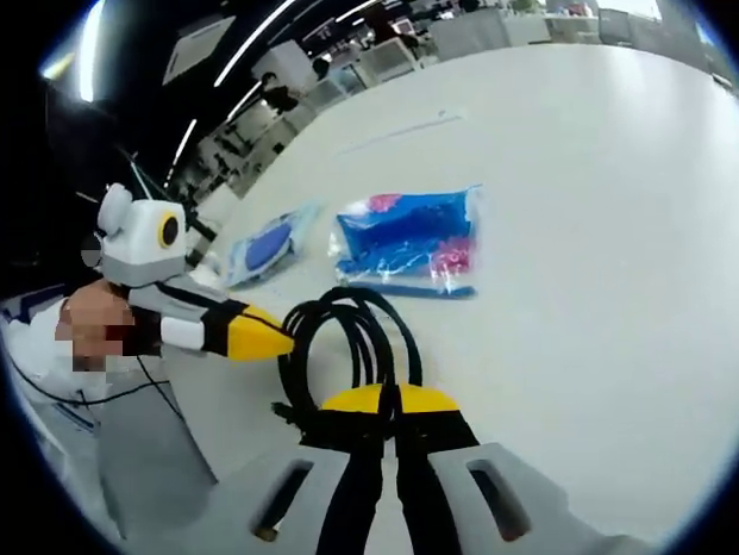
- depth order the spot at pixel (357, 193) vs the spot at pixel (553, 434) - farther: The spot at pixel (357, 193)
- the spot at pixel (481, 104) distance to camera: 0.304 meters
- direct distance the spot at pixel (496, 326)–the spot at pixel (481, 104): 0.364 meters
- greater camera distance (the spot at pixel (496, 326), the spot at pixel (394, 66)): The spot at pixel (394, 66)
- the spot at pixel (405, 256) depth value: 0.199 meters
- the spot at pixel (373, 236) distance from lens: 0.220 meters
